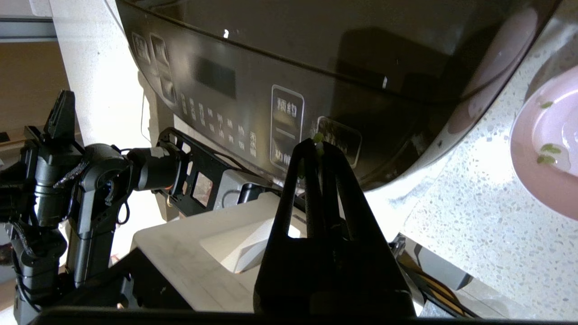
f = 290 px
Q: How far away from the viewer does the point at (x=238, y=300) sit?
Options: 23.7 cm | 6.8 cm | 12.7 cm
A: 23.7 cm
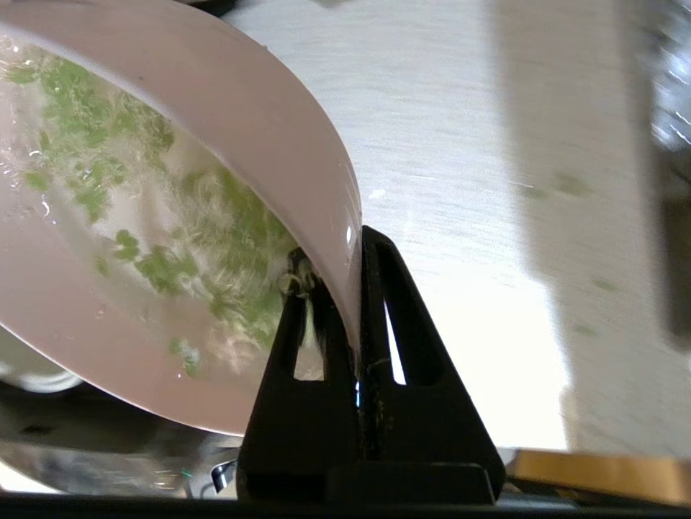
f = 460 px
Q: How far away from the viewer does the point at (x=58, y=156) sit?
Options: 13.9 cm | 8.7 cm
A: 13.9 cm
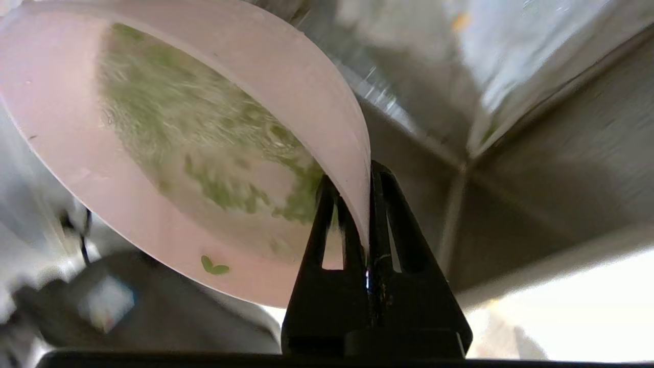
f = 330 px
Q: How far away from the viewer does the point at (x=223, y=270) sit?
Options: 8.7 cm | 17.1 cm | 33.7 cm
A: 17.1 cm
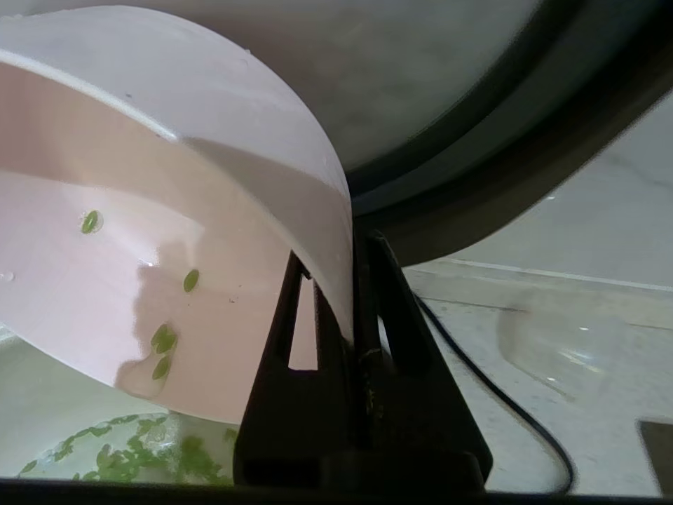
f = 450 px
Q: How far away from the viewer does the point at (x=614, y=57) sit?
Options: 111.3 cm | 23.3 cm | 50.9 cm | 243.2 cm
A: 23.3 cm
